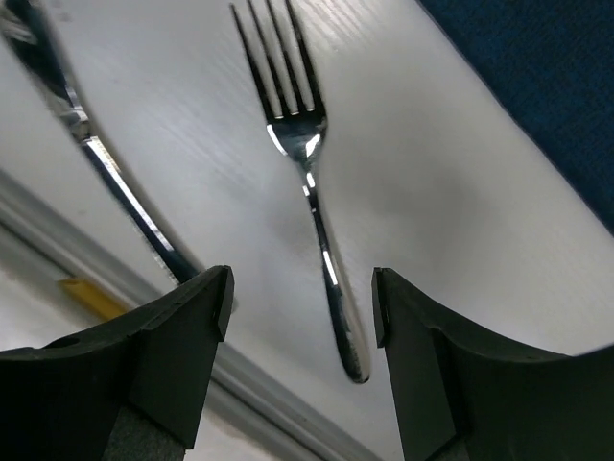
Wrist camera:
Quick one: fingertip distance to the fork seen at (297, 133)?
About 6.1 cm.

